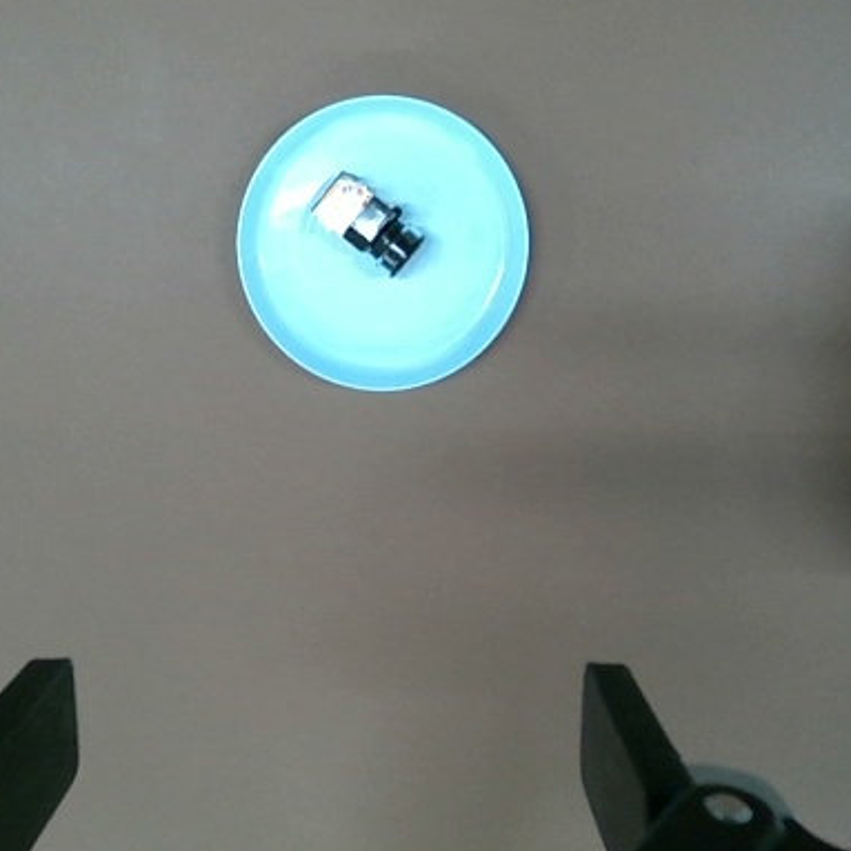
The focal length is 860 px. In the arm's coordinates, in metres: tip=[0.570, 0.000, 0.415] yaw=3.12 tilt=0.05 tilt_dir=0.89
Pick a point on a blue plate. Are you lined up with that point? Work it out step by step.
Blue plate: pixel (363, 329)
Spot straight below the gripper: (387, 397)
Gap right in the picture ≈ -0.015 m
Gap up in the picture ≈ 0.047 m
Picture right, in the arm's axes = (cos(yaw), sin(yaw)) = (cos(3.12), sin(3.12)) = (-1.000, 0.022)
Picture up, in the arm's axes = (-sin(yaw), cos(yaw)) = (-0.022, -1.000)
Move = gap right · picture right + gap up · picture up = -0.015 · (-1.000, 0.022) + 0.047 · (-0.022, -1.000) = (0.014, -0.047) m
Target = tip + move = (0.570, 0.000) + (0.014, -0.047) = (0.584, -0.047) m
Length of the move = √(0.014² + (-0.047)²) = 0.049 m
Lined up (within 0.02 m)? 0.049 ≥ 0.02, so no
